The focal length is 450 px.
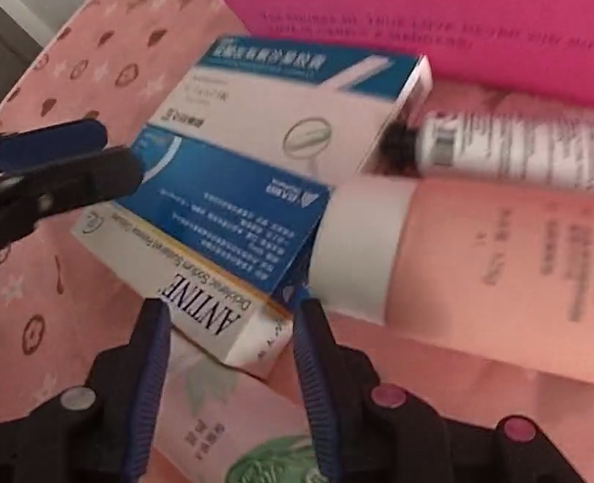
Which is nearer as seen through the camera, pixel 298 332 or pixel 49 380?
pixel 298 332

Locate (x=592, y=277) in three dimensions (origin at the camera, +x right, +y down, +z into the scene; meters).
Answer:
(0.071, 0.010, 0.091)

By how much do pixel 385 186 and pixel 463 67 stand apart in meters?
0.071

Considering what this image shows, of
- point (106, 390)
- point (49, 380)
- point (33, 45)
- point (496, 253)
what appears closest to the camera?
point (106, 390)

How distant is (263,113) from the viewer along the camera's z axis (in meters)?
0.174

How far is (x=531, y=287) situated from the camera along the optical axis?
96 millimetres

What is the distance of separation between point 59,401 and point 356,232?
82 millimetres

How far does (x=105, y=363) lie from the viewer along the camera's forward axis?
8.8cm

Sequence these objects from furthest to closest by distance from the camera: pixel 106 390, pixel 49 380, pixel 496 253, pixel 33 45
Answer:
pixel 33 45 → pixel 49 380 → pixel 496 253 → pixel 106 390

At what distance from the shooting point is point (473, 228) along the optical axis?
0.107 metres

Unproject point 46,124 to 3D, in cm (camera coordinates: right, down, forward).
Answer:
(-19.1, -8.8, 30.1)

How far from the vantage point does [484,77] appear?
0.153 meters

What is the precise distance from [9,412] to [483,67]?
0.864ft

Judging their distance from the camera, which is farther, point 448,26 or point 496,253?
point 448,26

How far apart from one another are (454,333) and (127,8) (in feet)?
1.235

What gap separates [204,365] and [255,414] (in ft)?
0.075

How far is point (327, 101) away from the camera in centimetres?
16.3

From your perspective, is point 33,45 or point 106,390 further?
point 33,45

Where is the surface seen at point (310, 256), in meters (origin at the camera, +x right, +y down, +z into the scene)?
(0.004, 0.005, 0.135)

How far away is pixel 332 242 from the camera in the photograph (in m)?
0.122

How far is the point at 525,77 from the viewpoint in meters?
0.140

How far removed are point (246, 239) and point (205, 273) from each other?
0.017 metres

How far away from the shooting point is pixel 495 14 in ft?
0.397
